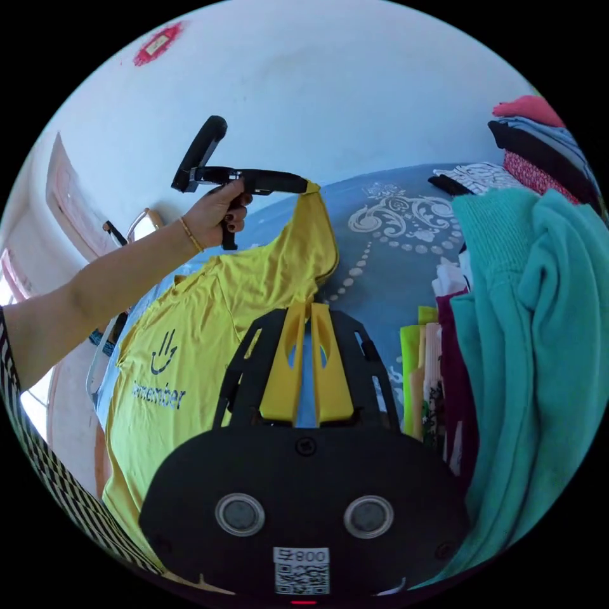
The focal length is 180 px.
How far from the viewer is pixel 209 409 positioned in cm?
26.5

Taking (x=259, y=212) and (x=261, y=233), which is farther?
(x=259, y=212)

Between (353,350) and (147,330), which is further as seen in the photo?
(147,330)

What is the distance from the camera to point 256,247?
0.522 metres

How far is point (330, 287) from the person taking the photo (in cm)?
31.8

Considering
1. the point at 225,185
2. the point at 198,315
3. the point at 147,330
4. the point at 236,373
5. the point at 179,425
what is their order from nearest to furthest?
the point at 236,373 → the point at 225,185 → the point at 179,425 → the point at 198,315 → the point at 147,330

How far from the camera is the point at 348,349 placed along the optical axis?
8.4cm

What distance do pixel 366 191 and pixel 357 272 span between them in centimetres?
36.8

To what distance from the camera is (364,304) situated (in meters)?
0.270

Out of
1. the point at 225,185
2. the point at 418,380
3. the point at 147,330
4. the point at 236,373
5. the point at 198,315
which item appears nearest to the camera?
the point at 236,373

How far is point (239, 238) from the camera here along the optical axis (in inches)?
24.79

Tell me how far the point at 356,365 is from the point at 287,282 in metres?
0.303

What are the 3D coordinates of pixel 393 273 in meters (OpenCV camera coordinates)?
(0.153, -0.062, 0.278)

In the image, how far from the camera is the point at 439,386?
13.0cm

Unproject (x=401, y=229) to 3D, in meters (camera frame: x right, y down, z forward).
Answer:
(0.211, -0.174, 0.328)

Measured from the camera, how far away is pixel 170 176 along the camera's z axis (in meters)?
0.603

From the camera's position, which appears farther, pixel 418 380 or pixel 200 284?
pixel 200 284

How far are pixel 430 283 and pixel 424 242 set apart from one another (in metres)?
0.106

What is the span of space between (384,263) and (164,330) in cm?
67.2

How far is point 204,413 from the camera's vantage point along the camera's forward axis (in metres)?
0.263

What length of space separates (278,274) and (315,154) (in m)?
0.585

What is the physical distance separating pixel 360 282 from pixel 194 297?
50.1cm

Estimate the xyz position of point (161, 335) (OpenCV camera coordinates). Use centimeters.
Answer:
(-48.7, 8.8, 48.4)
